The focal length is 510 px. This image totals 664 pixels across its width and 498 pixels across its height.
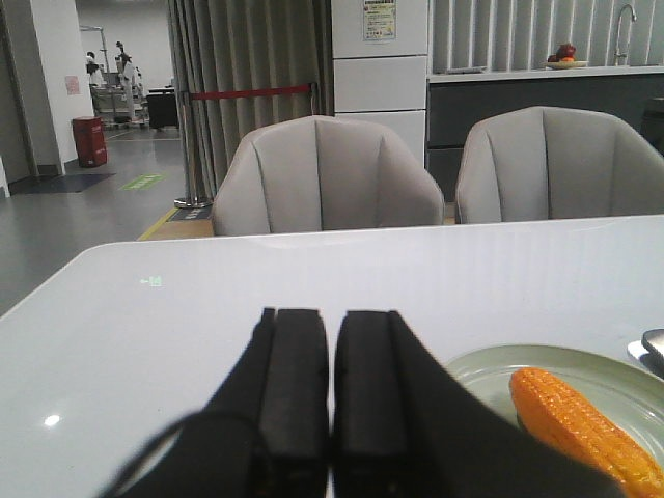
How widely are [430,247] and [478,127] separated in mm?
528

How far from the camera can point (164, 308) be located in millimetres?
622

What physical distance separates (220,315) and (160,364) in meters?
0.107

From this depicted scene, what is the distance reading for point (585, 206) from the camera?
3.848 ft

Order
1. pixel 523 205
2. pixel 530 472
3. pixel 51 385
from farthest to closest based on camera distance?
pixel 523 205 → pixel 51 385 → pixel 530 472

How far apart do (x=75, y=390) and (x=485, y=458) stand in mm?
497

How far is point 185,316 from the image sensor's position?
60.1 centimetres

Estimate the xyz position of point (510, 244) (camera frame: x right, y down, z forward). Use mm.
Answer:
(276, 29, 791)

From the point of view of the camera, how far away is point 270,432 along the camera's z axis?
0.075m

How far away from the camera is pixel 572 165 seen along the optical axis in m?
1.181

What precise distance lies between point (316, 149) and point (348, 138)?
3.05 inches

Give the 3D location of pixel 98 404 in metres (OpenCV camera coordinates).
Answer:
(-0.206, 0.156, 0.449)

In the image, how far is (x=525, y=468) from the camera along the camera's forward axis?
6.2cm

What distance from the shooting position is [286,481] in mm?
72

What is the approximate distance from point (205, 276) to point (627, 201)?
3.055 feet

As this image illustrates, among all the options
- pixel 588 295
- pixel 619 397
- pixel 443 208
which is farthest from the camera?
pixel 443 208

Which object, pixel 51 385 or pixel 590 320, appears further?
pixel 590 320

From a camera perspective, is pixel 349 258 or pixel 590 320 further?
pixel 349 258

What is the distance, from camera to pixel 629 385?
40.8cm

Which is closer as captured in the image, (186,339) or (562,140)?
(186,339)

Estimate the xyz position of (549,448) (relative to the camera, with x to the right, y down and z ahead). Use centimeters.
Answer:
(2.8, 2.9, 6.7)

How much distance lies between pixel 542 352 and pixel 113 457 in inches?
14.19

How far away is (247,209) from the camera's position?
1074 mm
